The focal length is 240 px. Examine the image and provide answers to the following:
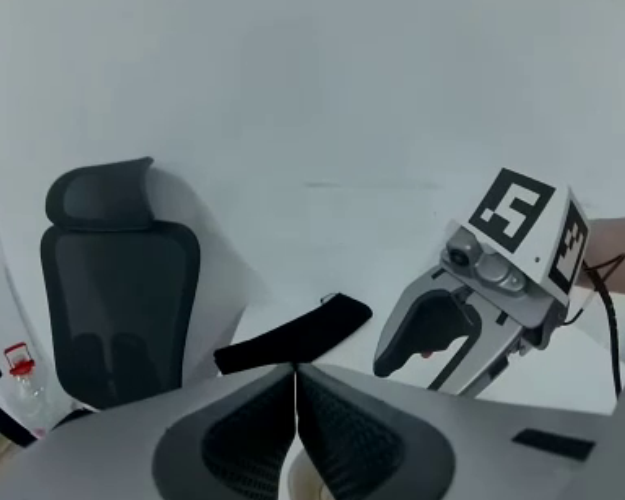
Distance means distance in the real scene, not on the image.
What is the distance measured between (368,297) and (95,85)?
3.064ft

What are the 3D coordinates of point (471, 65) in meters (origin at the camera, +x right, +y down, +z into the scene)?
(0.392, -0.444, 0.456)

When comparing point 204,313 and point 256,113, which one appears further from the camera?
point 204,313

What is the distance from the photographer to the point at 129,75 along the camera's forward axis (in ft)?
1.436

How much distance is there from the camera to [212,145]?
510mm

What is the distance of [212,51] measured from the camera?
0.438 metres

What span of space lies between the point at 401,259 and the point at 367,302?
0.140 m

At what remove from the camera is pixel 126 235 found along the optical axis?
0.469 metres

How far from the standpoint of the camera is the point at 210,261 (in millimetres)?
599

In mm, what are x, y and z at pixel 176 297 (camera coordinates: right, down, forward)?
(-290, 103, 477)

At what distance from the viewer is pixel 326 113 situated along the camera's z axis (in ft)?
1.628

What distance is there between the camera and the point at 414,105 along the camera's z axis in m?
0.491

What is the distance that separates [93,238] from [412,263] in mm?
804

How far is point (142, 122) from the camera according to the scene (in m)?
0.480

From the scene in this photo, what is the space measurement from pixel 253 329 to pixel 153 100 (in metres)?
0.600

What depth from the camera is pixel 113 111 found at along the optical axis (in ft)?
1.519

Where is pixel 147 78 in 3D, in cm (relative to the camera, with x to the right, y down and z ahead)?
(-39.6, -41.6, 44.6)

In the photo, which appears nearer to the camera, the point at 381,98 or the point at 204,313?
the point at 381,98

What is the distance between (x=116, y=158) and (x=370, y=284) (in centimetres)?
74.2

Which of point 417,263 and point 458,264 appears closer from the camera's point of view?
point 458,264

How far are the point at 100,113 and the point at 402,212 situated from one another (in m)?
0.825
